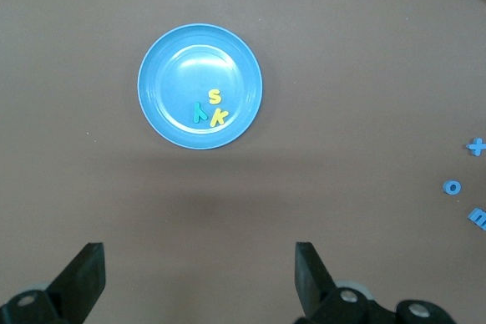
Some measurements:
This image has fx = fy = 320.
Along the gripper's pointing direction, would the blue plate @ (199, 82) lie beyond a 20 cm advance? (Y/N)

Y

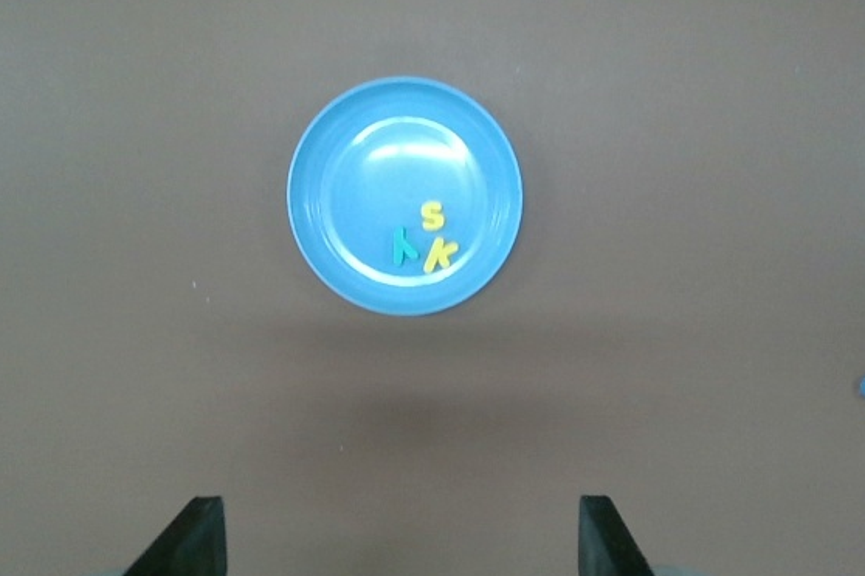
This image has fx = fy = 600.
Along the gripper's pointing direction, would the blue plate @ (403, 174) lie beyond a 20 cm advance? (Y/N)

Y

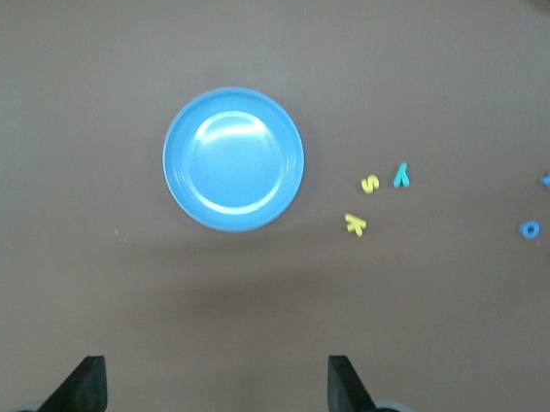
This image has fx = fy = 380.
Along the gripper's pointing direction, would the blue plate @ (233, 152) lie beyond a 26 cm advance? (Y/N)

Y

